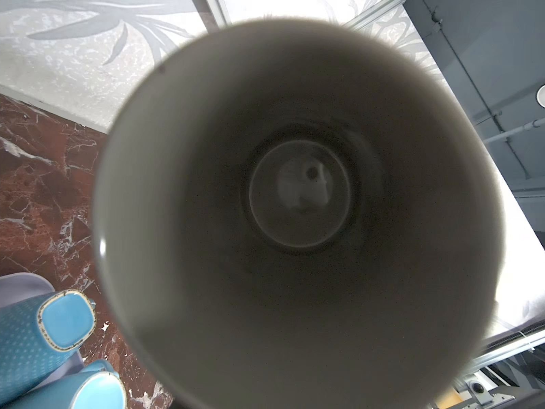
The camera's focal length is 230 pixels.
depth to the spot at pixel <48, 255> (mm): 315
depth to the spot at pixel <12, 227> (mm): 289
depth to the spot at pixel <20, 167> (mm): 332
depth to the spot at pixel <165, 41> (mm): 485
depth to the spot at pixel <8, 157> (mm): 322
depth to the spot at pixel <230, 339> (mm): 66
